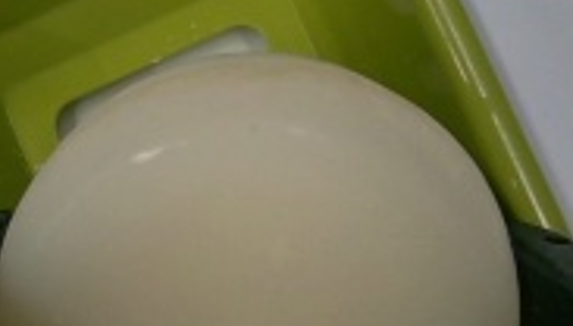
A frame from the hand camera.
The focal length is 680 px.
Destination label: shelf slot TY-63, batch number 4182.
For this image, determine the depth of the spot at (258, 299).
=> 2.7 inches.
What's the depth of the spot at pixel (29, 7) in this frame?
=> 4.5 inches.
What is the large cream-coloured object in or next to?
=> It is in or next to a green container that has a cut-out opening.
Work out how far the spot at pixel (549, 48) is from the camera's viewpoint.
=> 5.7 inches.
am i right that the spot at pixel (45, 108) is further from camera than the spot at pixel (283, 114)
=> Yes.
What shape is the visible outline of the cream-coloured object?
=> Its visible outline is a rounded, dome-like curve.
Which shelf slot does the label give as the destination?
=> The label gives shelf slot TY-63.
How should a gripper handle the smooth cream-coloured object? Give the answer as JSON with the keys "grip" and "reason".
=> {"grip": "hold it gently and evenly from both sides", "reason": "its smooth, shiny surface could slip"}
